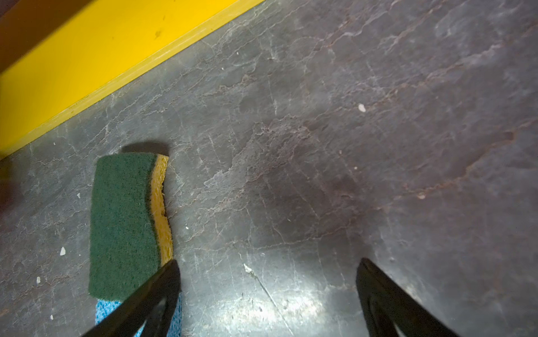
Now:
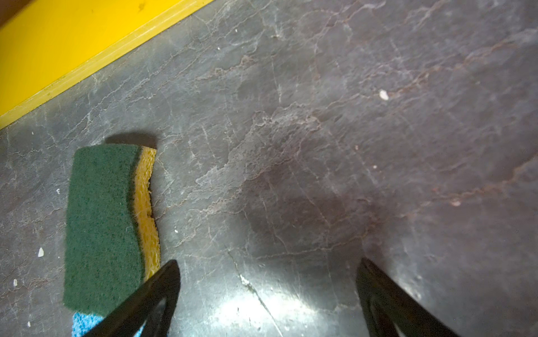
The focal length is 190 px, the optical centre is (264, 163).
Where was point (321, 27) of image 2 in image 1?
[309, 51]
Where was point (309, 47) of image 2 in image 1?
[300, 67]
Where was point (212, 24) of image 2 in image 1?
[216, 47]
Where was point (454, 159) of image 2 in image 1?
[419, 160]
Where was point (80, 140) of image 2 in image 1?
[99, 149]
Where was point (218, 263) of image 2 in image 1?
[224, 254]
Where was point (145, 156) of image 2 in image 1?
[159, 162]
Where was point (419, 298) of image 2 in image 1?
[395, 278]
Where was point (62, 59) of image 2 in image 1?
[83, 78]
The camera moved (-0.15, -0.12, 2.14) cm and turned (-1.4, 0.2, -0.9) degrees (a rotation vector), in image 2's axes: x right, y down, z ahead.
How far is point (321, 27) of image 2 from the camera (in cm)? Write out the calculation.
In image 1: (309, 51)
Lens distortion: small, but non-square pixels can throw off triangulation
Estimated depth ~ 12.6 cm
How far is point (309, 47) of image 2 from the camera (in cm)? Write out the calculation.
In image 1: (300, 67)
Lens distortion: small, but non-square pixels can throw off triangulation
Estimated depth ~ 12.7 cm
